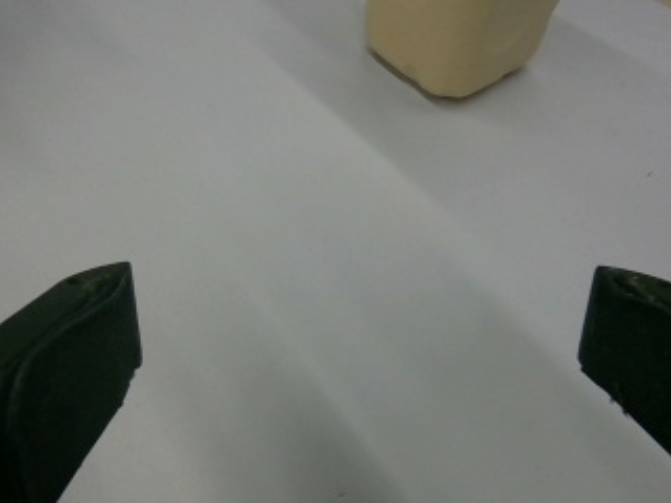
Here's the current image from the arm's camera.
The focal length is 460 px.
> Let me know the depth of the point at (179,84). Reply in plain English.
About 257 millimetres.
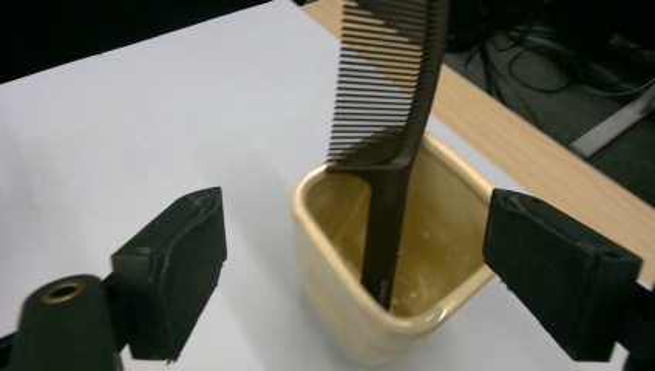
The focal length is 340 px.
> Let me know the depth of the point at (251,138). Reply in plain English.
About 311 millimetres.
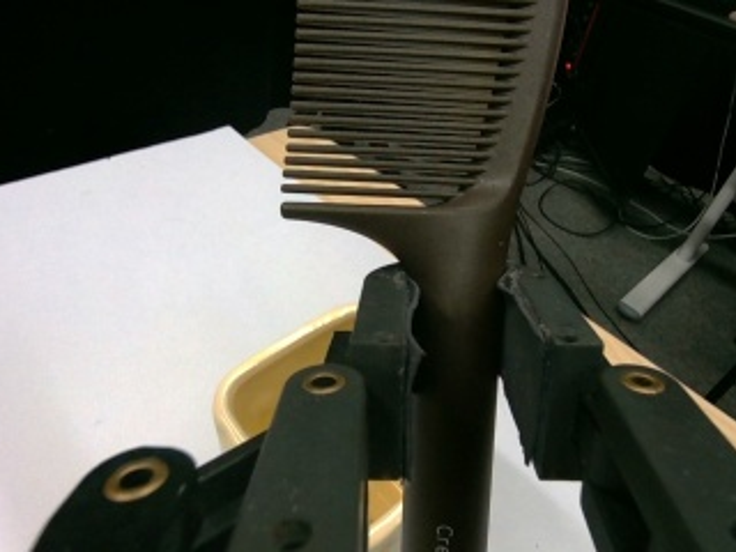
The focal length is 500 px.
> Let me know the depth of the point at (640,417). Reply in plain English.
About 59 millimetres.
